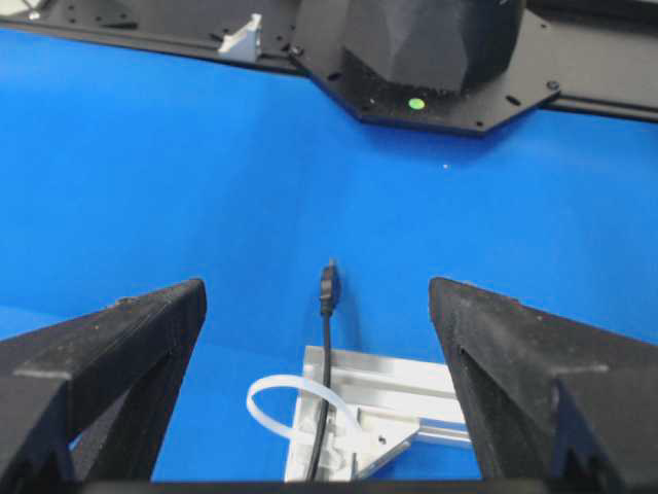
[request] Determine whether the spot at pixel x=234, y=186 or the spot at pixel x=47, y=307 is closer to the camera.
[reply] the spot at pixel x=47, y=307
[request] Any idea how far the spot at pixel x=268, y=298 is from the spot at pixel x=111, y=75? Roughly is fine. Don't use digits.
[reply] twenty-one centimetres
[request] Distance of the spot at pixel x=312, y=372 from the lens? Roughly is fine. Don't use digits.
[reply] thirty centimetres
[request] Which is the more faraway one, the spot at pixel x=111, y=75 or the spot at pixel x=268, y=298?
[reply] the spot at pixel x=111, y=75
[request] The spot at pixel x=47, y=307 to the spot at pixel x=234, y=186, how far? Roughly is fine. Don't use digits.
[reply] thirteen centimetres
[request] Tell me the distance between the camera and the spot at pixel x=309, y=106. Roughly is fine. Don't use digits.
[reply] forty-four centimetres
